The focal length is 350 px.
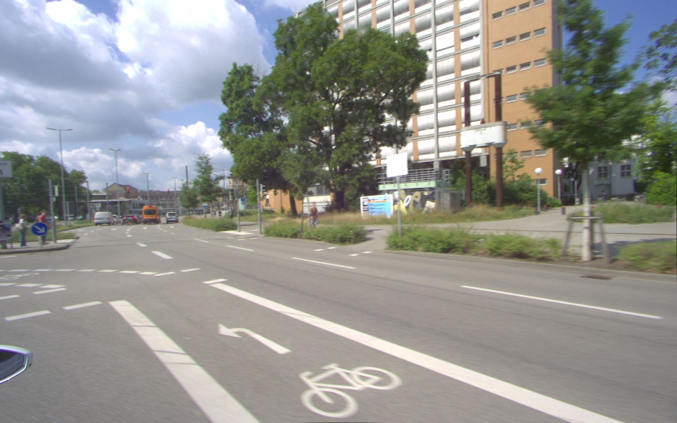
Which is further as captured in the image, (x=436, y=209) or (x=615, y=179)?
(x=615, y=179)

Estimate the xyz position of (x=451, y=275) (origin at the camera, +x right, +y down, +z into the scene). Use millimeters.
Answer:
(2601, 1272, 7967)

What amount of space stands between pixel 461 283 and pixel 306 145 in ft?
39.3

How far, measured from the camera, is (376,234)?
59.0 feet

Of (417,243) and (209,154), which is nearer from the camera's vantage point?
(417,243)

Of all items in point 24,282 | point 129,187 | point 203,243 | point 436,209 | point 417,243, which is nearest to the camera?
point 24,282

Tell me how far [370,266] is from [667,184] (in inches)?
1473

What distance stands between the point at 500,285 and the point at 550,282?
3.73ft

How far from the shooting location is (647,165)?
123 feet

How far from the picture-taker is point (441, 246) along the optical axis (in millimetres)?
10814

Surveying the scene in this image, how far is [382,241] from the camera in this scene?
15.2 metres

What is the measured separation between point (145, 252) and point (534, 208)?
26573 mm

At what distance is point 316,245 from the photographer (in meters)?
15.2

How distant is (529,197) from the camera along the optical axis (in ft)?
104

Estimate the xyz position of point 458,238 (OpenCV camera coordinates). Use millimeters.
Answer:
(3838, 637, 11134)

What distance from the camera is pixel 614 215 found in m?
16.3

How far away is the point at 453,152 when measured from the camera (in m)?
50.9

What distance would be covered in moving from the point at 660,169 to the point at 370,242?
3856 cm

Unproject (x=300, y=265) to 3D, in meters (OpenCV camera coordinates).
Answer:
(-1.10, 1.30, 9.89)

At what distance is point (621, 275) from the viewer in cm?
723

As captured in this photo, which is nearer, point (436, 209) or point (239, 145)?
point (436, 209)

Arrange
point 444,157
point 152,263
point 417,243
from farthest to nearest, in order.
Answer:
point 444,157 → point 417,243 → point 152,263

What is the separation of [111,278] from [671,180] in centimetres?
4394
